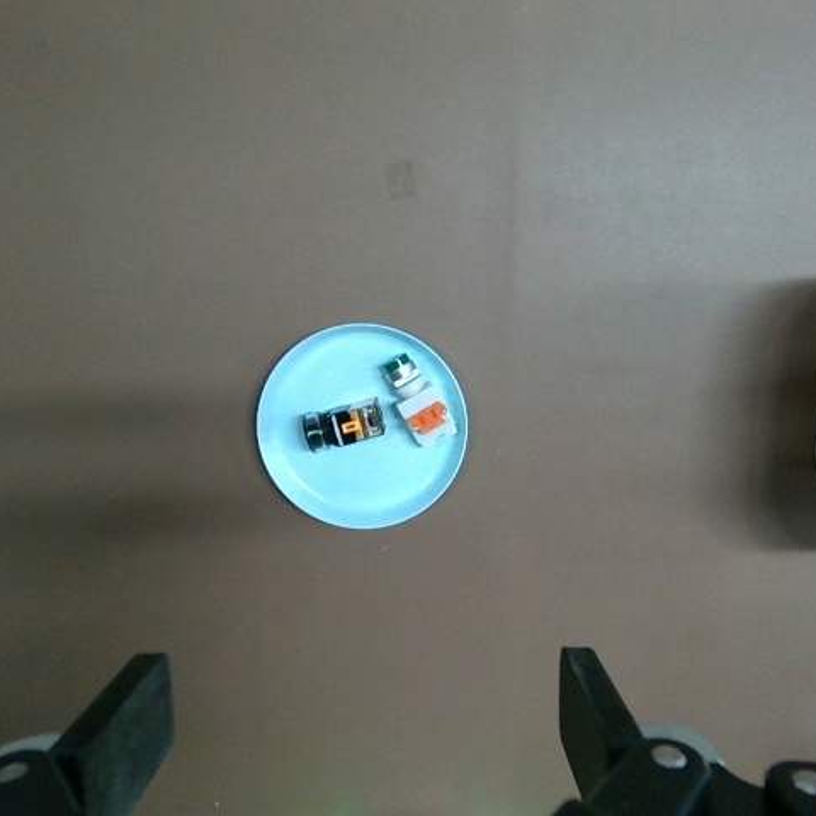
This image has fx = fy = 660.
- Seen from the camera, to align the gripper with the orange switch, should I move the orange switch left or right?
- Right.
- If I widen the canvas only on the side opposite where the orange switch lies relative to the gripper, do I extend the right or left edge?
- Right.
